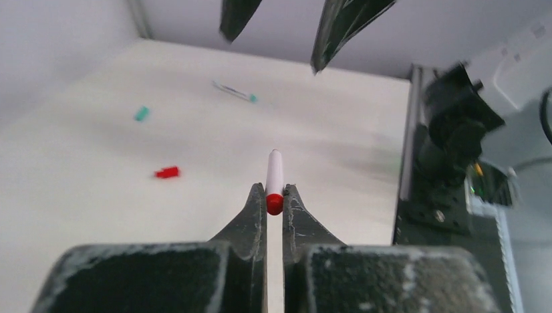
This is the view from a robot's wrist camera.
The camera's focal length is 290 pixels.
(1) How far away does the spot at pixel (59, 68) sit from the point where this was shot?
Solution: 0.627 metres
(2) Say the depth of the spot at pixel (49, 205).
Solution: 0.404 metres
(3) What's the depth of the spot at pixel (528, 215) in this frame?
Solution: 0.363 metres
